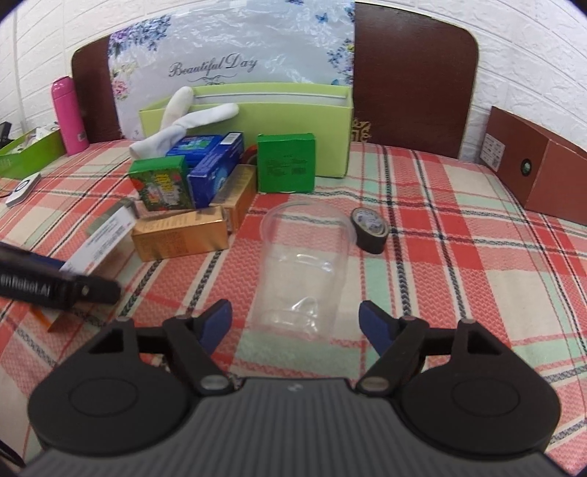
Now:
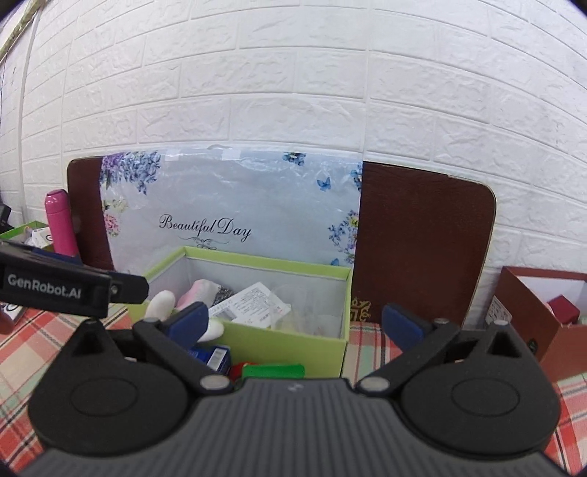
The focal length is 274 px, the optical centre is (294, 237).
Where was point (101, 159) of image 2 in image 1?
[109, 36]
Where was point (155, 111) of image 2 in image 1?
out of view
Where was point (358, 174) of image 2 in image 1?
[351, 10]
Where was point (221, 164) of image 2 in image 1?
[229, 11]
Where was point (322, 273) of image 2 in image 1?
[324, 92]
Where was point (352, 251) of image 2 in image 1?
[350, 73]
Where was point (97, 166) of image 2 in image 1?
[105, 43]
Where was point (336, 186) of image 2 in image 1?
[332, 19]
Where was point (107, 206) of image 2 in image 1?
[116, 73]
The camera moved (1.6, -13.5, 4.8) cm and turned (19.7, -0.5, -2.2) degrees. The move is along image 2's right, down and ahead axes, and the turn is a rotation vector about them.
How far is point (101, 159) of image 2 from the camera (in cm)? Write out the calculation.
In image 1: (109, 36)
Lens distortion: too large to triangulate
Depth ≈ 43.1 cm
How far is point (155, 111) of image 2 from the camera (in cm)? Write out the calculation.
In image 1: out of view, so can't triangulate
Depth ≈ 39.7 cm
